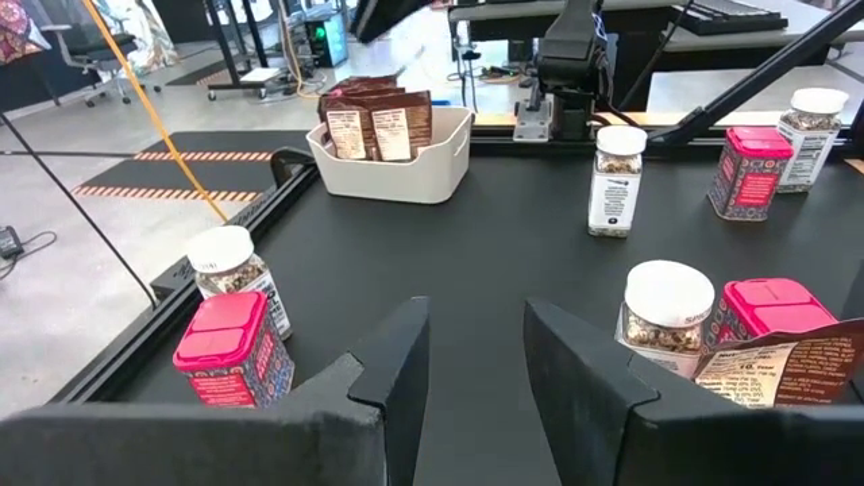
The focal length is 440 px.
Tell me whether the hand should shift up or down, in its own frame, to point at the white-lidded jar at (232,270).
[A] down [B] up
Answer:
[A]
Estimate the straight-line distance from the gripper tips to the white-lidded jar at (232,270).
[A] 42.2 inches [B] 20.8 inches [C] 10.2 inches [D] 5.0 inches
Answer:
[C]
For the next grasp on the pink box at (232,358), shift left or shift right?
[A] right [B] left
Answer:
[B]
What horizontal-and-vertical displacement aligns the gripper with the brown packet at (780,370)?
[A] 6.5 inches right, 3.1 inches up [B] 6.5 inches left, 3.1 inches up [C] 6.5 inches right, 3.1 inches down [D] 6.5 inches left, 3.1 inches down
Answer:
[C]
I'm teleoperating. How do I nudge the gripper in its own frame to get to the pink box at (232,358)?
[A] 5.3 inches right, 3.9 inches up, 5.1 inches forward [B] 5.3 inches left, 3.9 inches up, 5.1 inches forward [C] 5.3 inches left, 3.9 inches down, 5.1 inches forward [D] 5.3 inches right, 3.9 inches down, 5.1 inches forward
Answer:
[C]
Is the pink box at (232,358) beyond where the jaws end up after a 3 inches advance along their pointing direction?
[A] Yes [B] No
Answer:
[A]
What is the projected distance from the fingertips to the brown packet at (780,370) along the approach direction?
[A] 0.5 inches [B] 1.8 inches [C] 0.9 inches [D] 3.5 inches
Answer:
[D]
